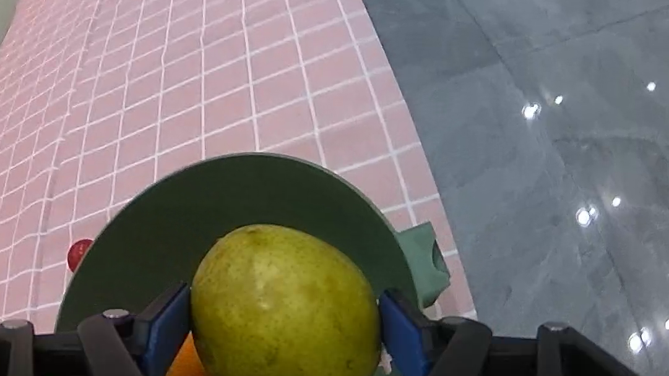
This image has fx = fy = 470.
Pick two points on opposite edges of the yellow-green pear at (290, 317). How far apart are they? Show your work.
Real size ≈ 5.2 cm
Edges: (192, 317), (379, 317)
Apparent size = 379 - 192 = 187 px
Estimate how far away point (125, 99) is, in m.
0.451
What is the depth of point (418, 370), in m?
0.093
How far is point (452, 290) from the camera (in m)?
0.243
